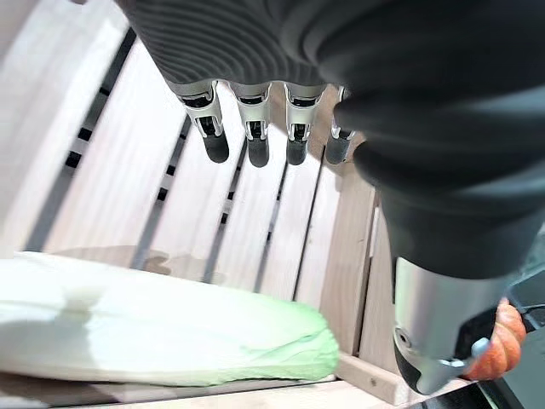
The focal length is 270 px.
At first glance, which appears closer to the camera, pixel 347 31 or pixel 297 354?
pixel 347 31

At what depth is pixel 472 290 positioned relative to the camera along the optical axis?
63 millimetres

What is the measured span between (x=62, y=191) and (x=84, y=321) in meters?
0.122

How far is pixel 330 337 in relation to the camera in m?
0.282

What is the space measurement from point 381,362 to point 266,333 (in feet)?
0.693

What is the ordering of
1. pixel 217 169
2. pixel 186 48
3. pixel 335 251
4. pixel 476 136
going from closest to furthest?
1. pixel 476 136
2. pixel 186 48
3. pixel 217 169
4. pixel 335 251

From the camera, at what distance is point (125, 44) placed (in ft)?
0.805

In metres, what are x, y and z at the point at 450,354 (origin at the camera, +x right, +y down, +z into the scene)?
(0.049, 0.038, 0.077)

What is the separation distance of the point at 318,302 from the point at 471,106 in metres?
0.419

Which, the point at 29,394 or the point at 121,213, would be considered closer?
the point at 29,394

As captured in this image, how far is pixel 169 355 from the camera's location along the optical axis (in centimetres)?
17.4

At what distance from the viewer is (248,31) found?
0.209 feet

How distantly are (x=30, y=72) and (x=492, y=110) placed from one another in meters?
0.284

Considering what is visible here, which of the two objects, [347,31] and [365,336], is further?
[365,336]

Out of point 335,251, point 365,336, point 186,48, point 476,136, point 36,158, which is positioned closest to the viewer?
point 476,136

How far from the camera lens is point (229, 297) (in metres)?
0.215

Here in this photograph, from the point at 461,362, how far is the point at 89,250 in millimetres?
260

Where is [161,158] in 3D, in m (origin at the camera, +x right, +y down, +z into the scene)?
(-0.116, -0.063, 0.267)

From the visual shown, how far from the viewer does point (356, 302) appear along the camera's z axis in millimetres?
406

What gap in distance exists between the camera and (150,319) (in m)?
0.171

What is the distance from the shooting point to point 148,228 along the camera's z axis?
260 mm

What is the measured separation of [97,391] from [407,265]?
17.0 cm

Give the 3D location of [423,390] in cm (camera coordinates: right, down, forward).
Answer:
(4.9, 5.7, 9.1)
